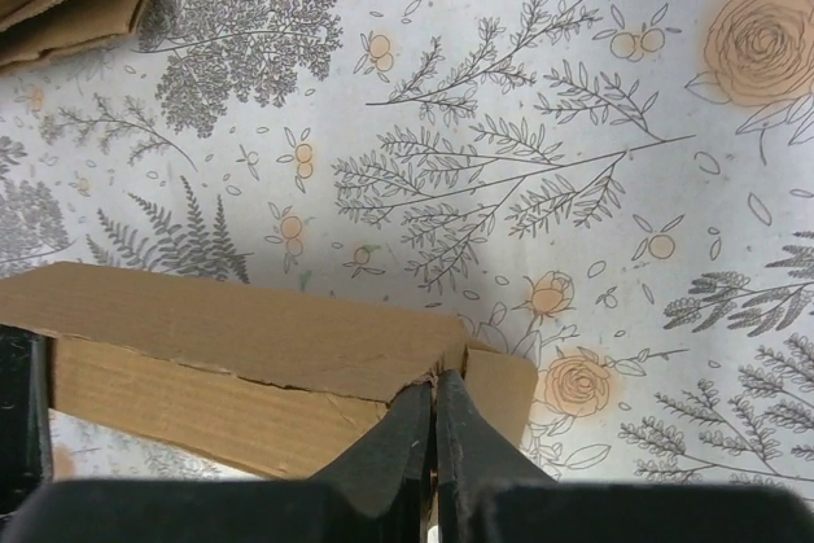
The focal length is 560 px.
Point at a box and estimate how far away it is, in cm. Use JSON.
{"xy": [248, 373], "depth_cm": 13.6}
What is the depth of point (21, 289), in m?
0.198
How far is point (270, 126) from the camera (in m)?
0.278
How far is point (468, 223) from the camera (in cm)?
24.3
